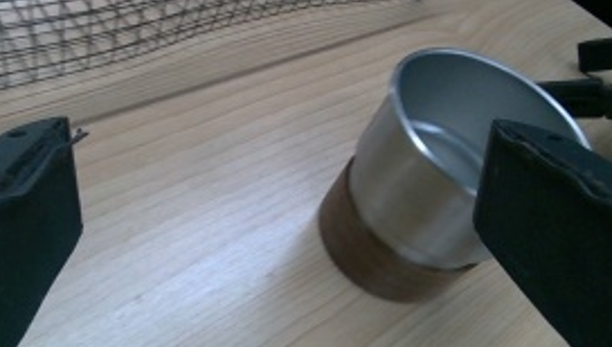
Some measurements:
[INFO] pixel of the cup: (435,167)
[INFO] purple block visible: Nope
